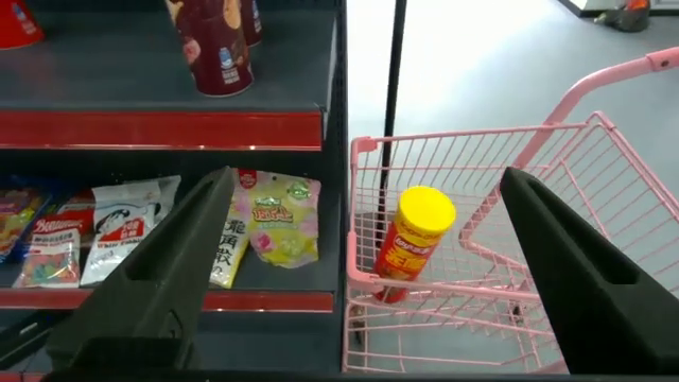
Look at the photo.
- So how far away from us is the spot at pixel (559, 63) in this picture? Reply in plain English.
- Looking through the camera, the spot at pixel (559, 63) is about 231 cm away.
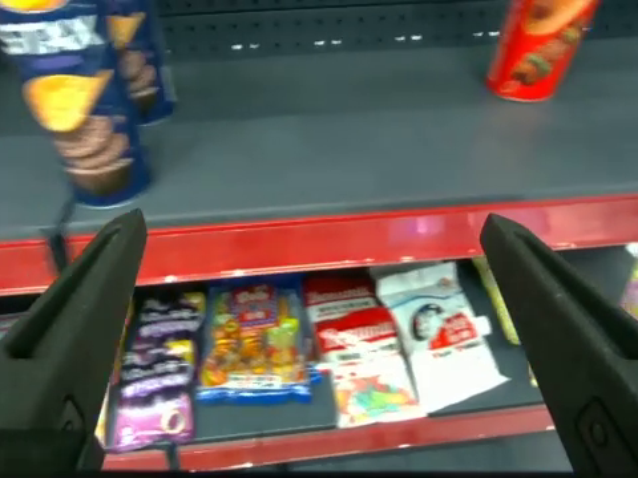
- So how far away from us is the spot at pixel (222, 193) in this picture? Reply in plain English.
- Looking through the camera, the spot at pixel (222, 193) is about 33 cm away.
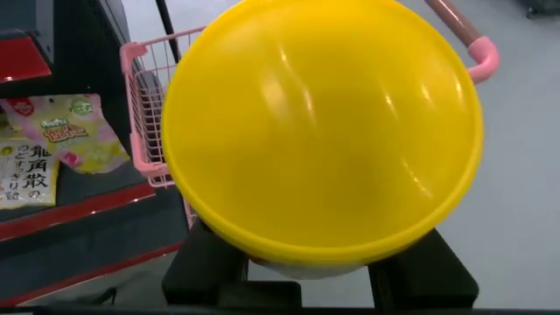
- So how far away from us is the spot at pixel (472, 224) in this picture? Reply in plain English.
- Looking through the camera, the spot at pixel (472, 224) is about 123 cm away.
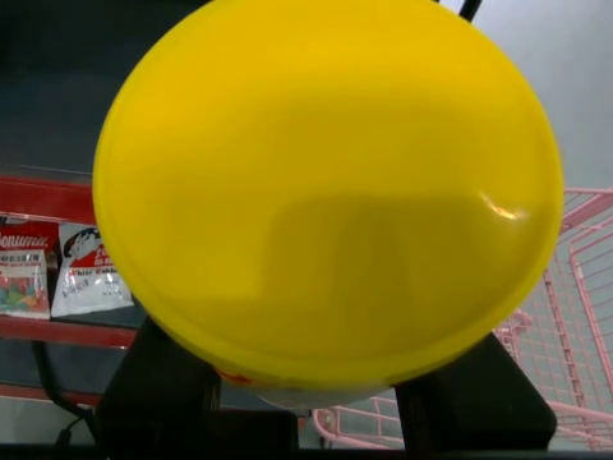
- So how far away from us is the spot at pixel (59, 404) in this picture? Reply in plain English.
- Looking through the camera, the spot at pixel (59, 404) is about 97 cm away.
